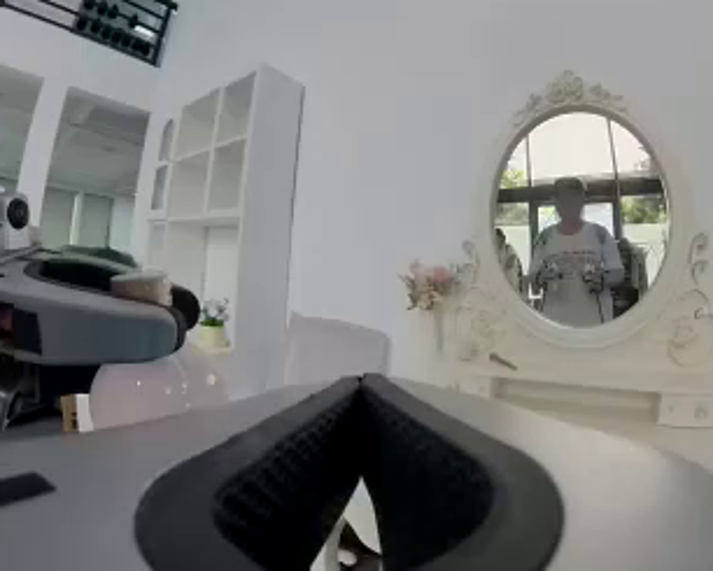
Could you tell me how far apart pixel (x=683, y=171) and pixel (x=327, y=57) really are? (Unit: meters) 1.42
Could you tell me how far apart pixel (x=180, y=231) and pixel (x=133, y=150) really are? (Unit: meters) 2.67
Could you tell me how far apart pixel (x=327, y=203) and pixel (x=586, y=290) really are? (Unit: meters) 0.94
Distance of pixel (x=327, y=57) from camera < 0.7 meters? no
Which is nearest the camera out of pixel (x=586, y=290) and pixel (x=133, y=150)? pixel (x=586, y=290)
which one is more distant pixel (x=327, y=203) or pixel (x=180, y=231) pixel (x=180, y=231)
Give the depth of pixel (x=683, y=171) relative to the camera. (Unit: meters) 0.62
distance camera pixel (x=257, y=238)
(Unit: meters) 1.35
